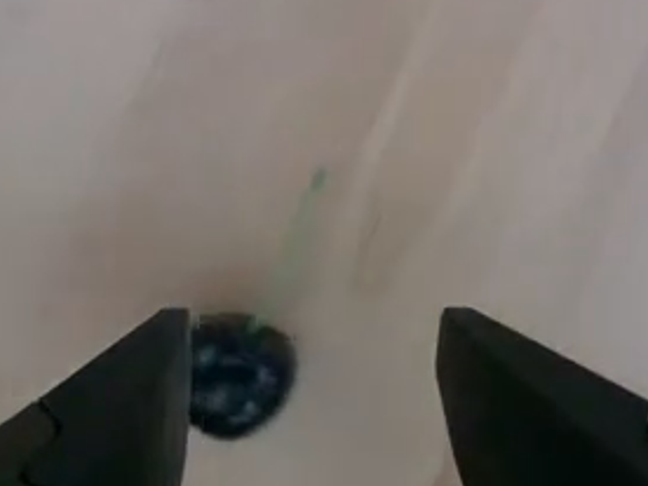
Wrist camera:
At what distance from the camera does the spot at pixel (334, 414) appear? Answer in m. Roughly is fine.
About 0.20 m.
Find the distance between the spot at pixel (475, 76) and the camera. Answer in m. Roughly is fine.
Looks like 0.20 m.
How far is the spot at pixel (386, 329) from where the picture was taken? Answer in m. Roughly is fine.
It's 0.20 m away.
In this image, is the spot at pixel (111, 332) over 0.08 m away from the camera? Return a boolean.
True
Camera distance of the spot at pixel (409, 313)? Answer in m. Roughly is fine.
It's 0.20 m away.
Camera distance of the spot at pixel (642, 55)? Answer in m. Roughly is fine.
Close to 0.21 m.
What's the depth to the spot at pixel (515, 240)? Answer in m. Roughly is fine.
Looks like 0.20 m.
